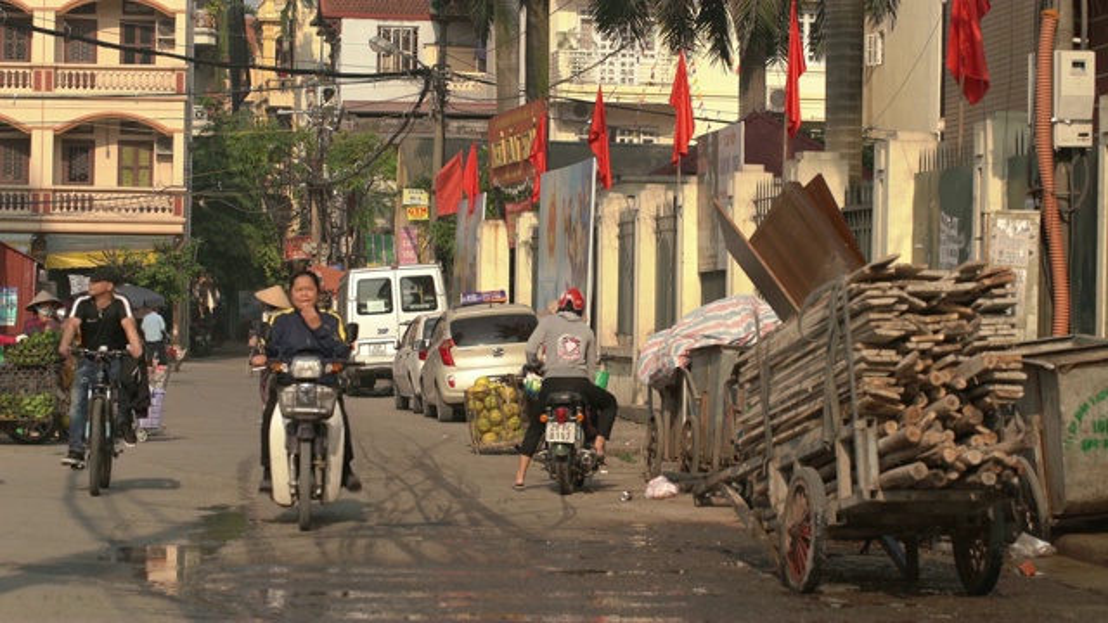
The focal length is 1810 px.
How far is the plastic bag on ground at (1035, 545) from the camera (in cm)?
1175.8
